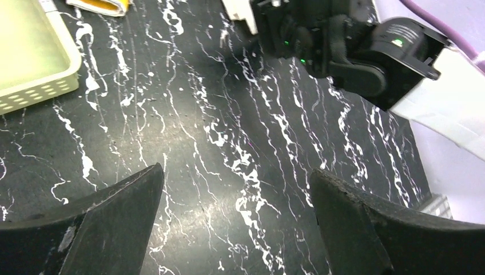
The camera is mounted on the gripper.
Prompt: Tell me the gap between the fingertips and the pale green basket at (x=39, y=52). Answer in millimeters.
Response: 320

